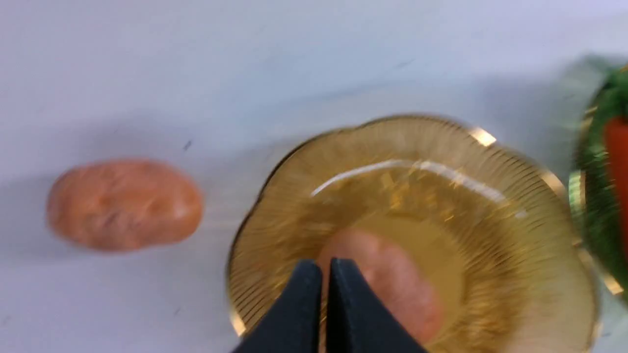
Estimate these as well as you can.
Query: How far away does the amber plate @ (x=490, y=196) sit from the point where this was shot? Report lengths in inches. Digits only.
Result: 12.9
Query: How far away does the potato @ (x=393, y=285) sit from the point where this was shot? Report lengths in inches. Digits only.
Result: 10.6
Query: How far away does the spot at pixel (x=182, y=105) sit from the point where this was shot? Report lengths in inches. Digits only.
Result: 12.7
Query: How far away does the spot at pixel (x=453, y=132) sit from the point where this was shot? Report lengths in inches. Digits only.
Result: 12.4
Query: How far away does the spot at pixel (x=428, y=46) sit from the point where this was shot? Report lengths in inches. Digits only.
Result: 13.8
